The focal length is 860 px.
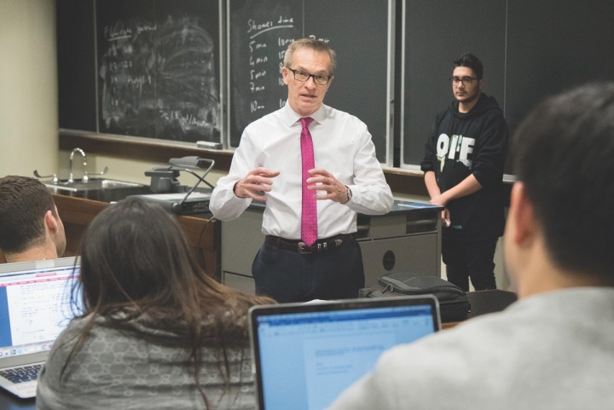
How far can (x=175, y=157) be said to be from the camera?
6.61 meters

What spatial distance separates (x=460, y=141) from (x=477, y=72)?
13.7 inches

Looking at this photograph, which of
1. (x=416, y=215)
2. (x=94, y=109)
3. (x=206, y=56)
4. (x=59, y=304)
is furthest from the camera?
(x=94, y=109)

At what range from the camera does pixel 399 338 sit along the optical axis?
1.27 meters

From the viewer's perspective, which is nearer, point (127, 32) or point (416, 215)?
point (416, 215)

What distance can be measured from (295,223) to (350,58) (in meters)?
2.36

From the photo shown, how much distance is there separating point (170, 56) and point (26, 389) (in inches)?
193

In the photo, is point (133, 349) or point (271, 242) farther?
point (271, 242)

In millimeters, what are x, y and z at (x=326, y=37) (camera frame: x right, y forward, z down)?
(120, 5355, -1047)

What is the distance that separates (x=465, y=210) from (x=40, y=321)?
264cm

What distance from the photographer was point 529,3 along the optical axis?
4.34 meters

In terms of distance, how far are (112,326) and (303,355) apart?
1.38 ft

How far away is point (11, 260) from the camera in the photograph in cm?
231

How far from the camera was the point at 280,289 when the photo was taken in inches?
122

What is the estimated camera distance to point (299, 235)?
3.09m

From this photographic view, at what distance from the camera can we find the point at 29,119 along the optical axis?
7137 mm

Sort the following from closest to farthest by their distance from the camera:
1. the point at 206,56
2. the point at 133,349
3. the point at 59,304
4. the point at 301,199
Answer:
the point at 133,349, the point at 59,304, the point at 301,199, the point at 206,56

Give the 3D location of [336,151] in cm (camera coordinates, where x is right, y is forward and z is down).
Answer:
(11, 318, -20)

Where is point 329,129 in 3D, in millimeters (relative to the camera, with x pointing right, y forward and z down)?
(85, 3217, -284)

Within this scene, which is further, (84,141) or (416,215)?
(84,141)

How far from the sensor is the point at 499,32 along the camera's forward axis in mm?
4473

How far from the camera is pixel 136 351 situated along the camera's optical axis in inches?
58.1

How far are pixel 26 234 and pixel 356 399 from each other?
5.77 ft
